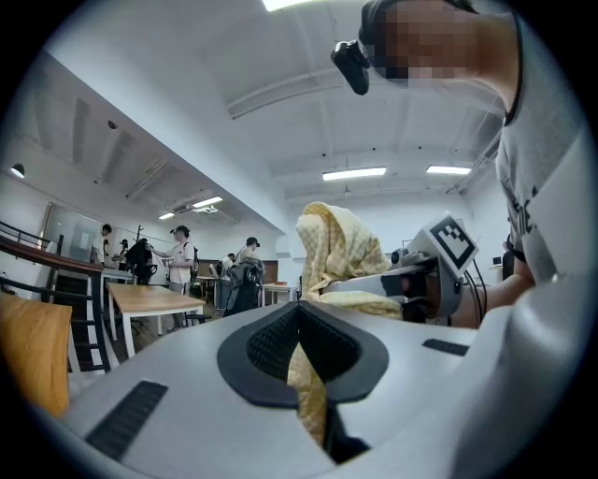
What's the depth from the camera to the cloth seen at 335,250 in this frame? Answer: approximately 13 centimeters
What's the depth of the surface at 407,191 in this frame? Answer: approximately 306 centimeters
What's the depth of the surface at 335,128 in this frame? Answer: approximately 204 centimeters
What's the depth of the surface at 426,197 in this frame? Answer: approximately 298 centimeters
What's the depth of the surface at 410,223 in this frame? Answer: approximately 300 centimeters
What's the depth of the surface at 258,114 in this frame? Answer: approximately 178 centimeters
